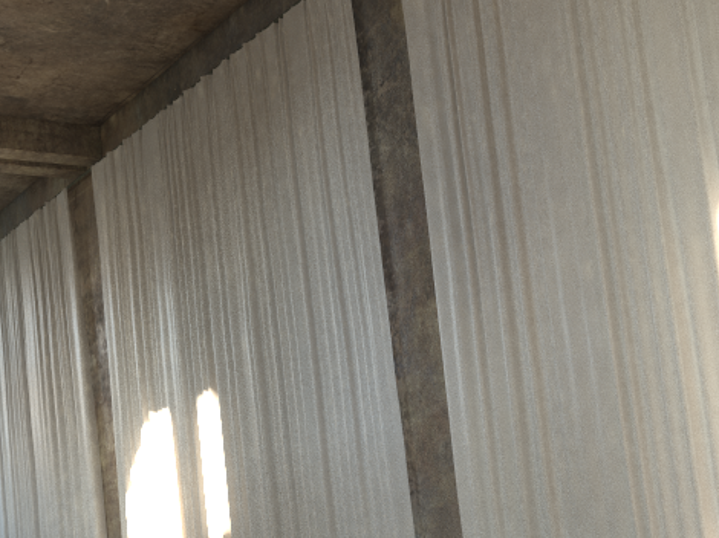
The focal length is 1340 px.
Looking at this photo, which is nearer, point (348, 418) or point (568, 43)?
point (568, 43)

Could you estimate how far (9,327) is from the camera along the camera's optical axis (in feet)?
83.1

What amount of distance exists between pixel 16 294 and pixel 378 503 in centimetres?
1192

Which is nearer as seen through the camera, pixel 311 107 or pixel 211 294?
pixel 311 107

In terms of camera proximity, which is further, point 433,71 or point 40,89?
point 40,89

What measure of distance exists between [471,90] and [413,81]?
3.38ft

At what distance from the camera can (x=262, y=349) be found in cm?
1755

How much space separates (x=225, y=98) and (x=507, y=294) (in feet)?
21.7

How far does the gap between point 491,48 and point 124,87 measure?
347 inches

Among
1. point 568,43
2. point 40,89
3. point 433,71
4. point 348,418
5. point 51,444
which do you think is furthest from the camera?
point 51,444

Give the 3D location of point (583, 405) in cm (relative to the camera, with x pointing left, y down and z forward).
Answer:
(-208, 127, 1234)

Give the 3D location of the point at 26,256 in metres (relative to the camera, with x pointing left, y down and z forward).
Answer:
(5.83, -0.19, 24.68)

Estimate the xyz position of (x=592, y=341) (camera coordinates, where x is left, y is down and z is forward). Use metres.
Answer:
(-2.15, 0.67, 12.27)

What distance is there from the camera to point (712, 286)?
1111 centimetres

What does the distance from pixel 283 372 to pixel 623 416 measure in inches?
245

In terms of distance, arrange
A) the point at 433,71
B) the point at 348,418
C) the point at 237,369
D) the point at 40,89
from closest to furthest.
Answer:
the point at 433,71 → the point at 348,418 → the point at 237,369 → the point at 40,89

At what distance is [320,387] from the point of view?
53.4 ft

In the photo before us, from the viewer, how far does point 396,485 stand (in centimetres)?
1486

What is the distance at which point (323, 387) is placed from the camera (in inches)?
641

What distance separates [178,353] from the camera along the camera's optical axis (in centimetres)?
1953

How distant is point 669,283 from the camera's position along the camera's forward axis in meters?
11.5

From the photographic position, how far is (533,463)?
42.6 ft

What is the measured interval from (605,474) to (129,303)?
421 inches
